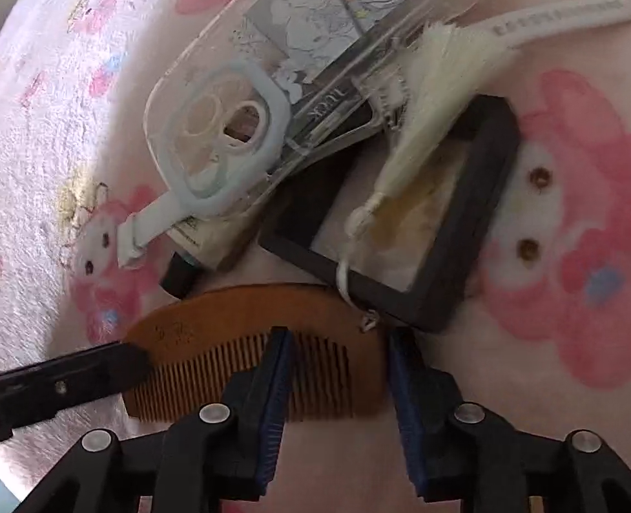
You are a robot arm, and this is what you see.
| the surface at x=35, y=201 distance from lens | 19.7 centimetres |
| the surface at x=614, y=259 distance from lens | 8.4 centimetres |
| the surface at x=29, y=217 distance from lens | 19.7 centimetres |
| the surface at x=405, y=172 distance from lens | 10.3 centimetres |
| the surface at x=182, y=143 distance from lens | 13.2 centimetres |
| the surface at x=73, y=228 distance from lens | 18.0 centimetres |
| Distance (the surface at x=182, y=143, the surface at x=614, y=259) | 14.2 centimetres |
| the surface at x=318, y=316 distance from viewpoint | 12.1 centimetres |
